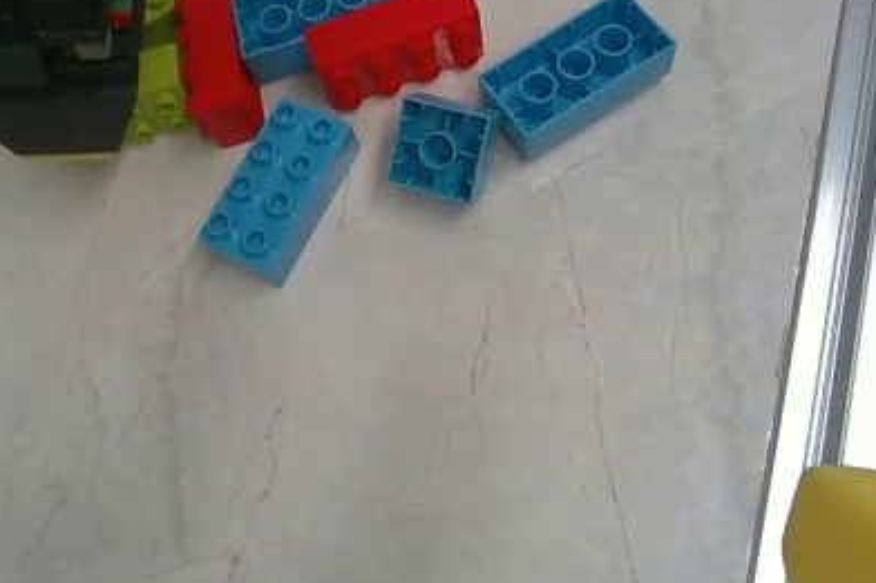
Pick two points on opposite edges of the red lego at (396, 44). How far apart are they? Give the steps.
True size ≈ 6.3 cm
Opposite edges: (318, 73), (480, 14)
Size in pixels = √((480 − 318)² + (73 − 14)²) = 172 px
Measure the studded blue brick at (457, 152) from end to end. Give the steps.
True size ≈ 3.3 cm
Opposite edges: (398, 138), (491, 160)
Size in pixels = √((491 − 398)² + (160 − 138)²) = 96 px
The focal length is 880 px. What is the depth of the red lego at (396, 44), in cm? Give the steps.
Depth = focal length × true size ÷ size in pixels = 880 × 6.3 ÷ 172 = 32.2 cm
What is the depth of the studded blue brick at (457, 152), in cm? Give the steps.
Depth = focal length × true size ÷ size in pixels = 880 × 3.3 ÷ 96 = 30.2 cm
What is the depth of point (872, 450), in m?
0.26
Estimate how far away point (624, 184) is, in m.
0.31
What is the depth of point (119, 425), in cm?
31.4
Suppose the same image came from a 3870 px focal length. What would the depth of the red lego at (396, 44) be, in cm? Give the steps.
Depth = focal length × true size ÷ size in pixels = 3870 × 6.3 ÷ 172 = 141.8 cm
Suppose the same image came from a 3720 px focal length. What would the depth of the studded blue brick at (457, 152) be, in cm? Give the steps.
Depth = focal length × true size ÷ size in pixels = 3720 × 3.3 ÷ 96 = 127.9 cm
